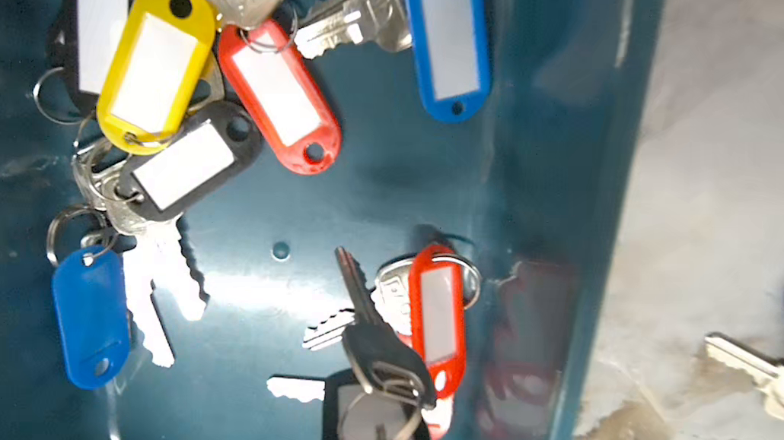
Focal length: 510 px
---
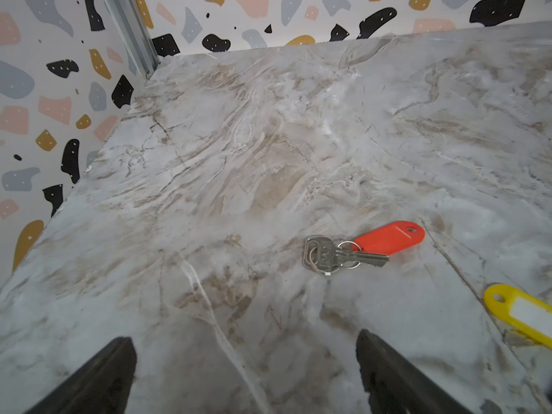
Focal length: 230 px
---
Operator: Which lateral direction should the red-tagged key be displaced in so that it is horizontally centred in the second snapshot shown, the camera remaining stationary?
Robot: left
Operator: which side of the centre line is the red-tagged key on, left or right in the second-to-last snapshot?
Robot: left
